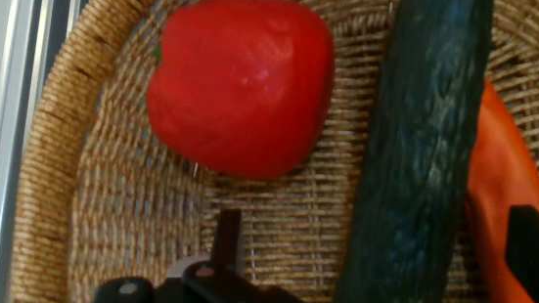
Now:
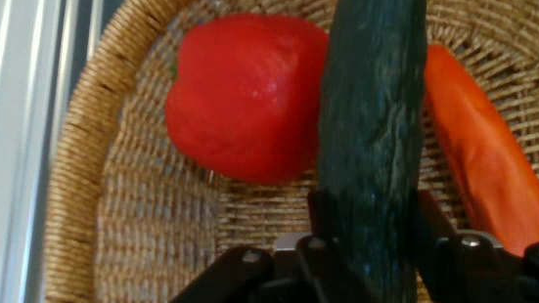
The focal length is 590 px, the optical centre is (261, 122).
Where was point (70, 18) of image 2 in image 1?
[47, 0]
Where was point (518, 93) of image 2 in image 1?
[523, 85]
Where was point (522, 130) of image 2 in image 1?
[527, 124]
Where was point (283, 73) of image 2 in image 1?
[275, 59]
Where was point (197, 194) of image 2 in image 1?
[180, 189]
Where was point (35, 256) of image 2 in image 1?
[6, 253]
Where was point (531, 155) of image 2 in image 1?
[536, 151]
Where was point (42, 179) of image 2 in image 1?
[14, 169]
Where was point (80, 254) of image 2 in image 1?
[52, 253]
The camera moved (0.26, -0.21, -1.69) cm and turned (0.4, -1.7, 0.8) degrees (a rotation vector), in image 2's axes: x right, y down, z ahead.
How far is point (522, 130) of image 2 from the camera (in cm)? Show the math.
In image 1: (527, 124)
Lens distortion: small
Corrected for the turn = (527, 124) rotated by (-0.4, 1.7, -0.8) degrees = (548, 124)
Shift in x = 548 - 522 = 26 px
Pixels from centre = 548 - 261 = 287 px
Depth = (focal length * move right - pixels from centre * move ahead) / shift = (590 * 0.26 - 287 * (-1.69)) / 26 = (153.4 - (-485.03)) / 26 = 638.43 / 26 = 24.6 cm
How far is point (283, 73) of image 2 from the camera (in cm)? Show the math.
In image 1: (275, 59)
Lens distortion: small
Corrected for the turn = (275, 59) rotated by (-0.4, 1.7, -0.8) degrees = (292, 63)
Shift in y = 63 - 73 = -10 px
Pixels from centre = 63 - 122 = -59 px
Depth = (focal length * move down - pixels from centre * move ahead) / shift = (590 * (-0.21) - (-59) * (-1.69)) / (-10) = (-123.9 - 99.71) / (-10) = -223.61 / (-10) = 22.4 cm
